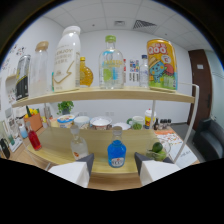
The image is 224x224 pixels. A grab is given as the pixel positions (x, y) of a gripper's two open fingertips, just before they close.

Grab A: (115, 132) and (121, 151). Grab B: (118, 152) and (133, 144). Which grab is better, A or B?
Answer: A

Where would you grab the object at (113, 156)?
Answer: [[106, 143], [127, 143]]

